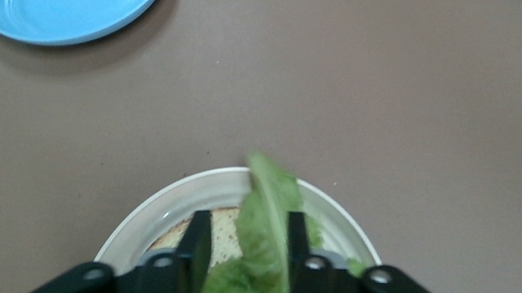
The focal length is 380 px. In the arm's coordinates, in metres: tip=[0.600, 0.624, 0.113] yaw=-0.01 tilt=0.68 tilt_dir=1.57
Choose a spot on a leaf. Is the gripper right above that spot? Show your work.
Leaf: pixel (265, 227)
Where the gripper would land: (259, 265)
Gap right in the picture ≈ 0.005 m
Gap up in the picture ≈ 0.021 m
Picture right, in the arm's axes = (cos(yaw), sin(yaw)) = (cos(-0.01), sin(-0.01)) = (1.000, -0.010)
Picture up, in the arm's axes = (-sin(yaw), cos(yaw)) = (0.010, 1.000)
Move = gap right * picture right + gap up * picture up = 0.005 * (1.000, -0.010) + 0.021 * (0.010, 1.000) = (0.005, 0.021) m
New position = tip + move = (0.600, 0.624) + (0.005, 0.021) = (0.605, 0.645) m
Length of the move = sqrt(0.005^2 + 0.021^2) = 0.022 m
Lined up (within 0.02 m)? 0.022 >= 0.02, so no
